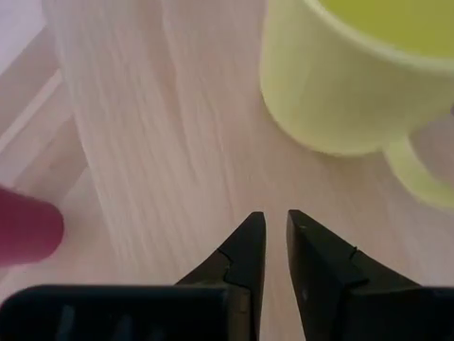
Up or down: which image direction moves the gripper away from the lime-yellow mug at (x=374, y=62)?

Down

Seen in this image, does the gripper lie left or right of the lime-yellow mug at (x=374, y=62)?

Left

